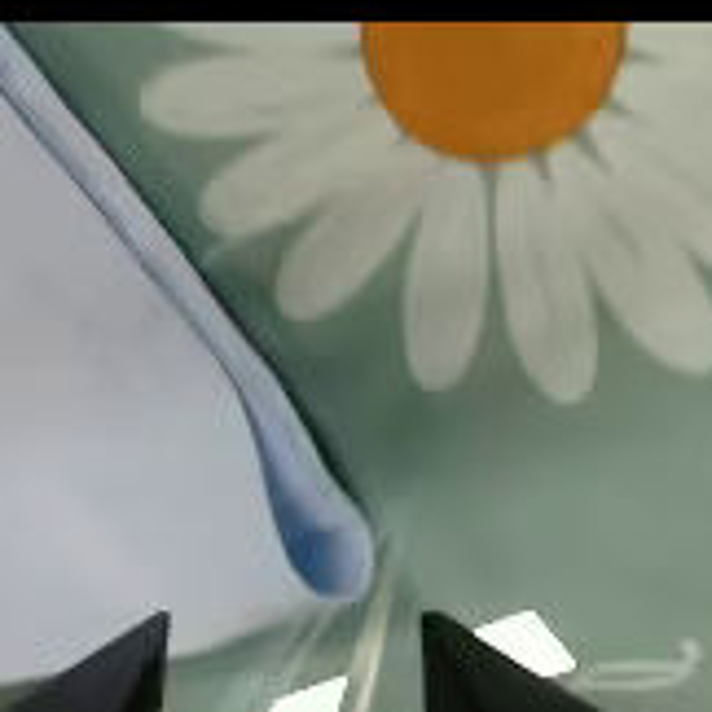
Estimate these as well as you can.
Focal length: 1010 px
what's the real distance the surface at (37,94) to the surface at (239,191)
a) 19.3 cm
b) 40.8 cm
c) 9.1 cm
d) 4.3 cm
d
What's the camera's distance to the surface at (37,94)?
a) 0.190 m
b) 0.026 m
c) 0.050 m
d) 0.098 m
a
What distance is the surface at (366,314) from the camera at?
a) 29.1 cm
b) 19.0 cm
b
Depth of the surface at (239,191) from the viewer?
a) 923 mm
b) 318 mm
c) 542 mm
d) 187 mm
d
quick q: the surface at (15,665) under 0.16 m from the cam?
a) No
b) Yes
a
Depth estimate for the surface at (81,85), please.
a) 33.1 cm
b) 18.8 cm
b
